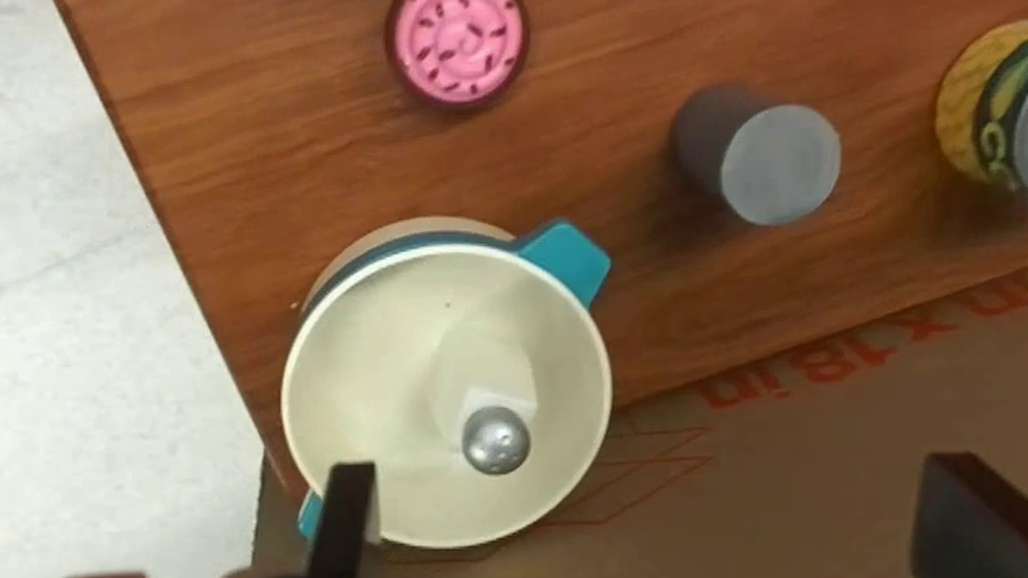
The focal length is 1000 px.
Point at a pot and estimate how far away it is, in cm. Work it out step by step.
Position in the image: (367, 348)
Opposite edges: (282, 383), (611, 383)
Apparent size = 611 - 282 = 329 px
True size ~ 11.6 cm
Depth = focal length * true size / apparent size = 1000 * 11.6 / 329 = 35.3 cm
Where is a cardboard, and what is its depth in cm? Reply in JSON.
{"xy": [760, 537], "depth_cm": 34.8}
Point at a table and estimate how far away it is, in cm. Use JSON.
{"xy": [259, 144], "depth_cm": 39.5}
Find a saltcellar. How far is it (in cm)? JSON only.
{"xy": [497, 441], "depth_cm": 34.3}
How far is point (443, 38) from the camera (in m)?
0.370
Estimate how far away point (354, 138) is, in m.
0.398
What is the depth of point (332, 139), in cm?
39.7
